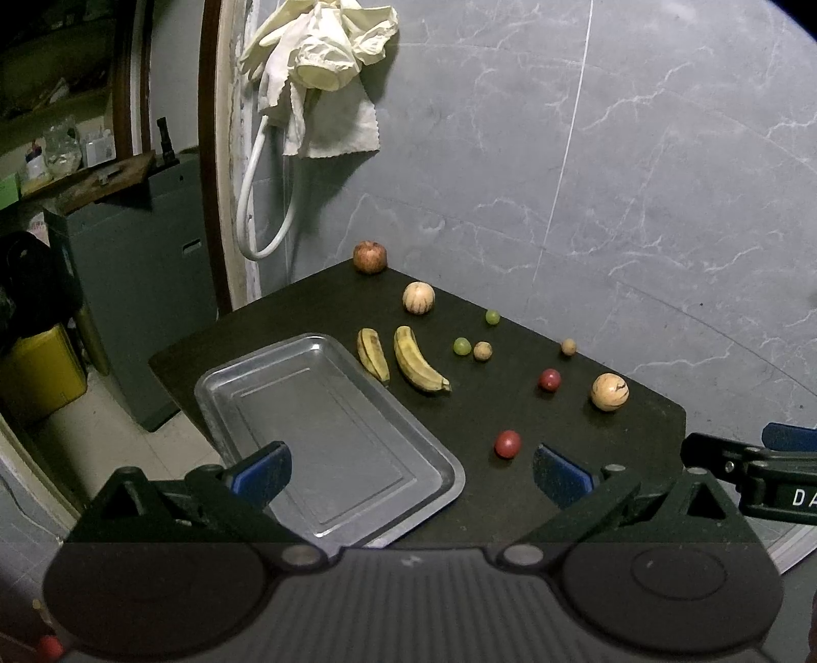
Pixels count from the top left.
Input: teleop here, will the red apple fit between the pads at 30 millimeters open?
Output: no
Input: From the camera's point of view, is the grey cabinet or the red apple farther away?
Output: the grey cabinet
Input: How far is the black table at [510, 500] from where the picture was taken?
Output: 365 millimeters
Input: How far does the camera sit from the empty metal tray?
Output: 454 millimeters
